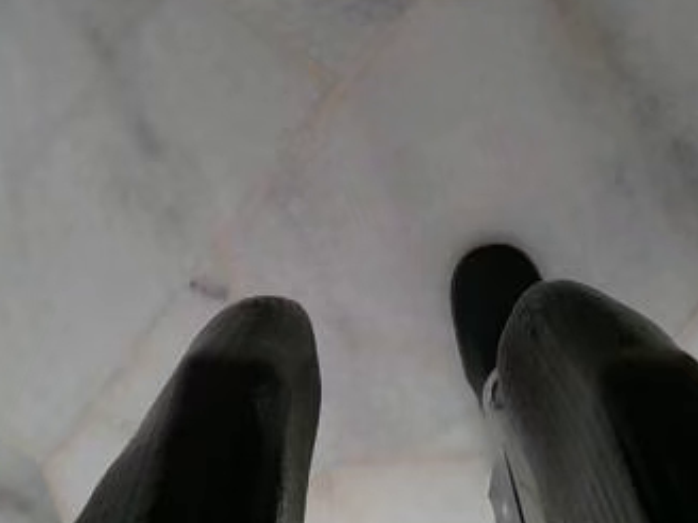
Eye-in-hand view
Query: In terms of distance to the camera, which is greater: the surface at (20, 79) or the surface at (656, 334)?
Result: The surface at (20, 79)
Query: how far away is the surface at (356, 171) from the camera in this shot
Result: 65.8 cm
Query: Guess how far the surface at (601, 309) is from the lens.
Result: 8.8 cm
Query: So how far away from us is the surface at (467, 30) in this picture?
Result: 64.8 cm
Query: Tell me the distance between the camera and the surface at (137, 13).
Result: 67.8 cm
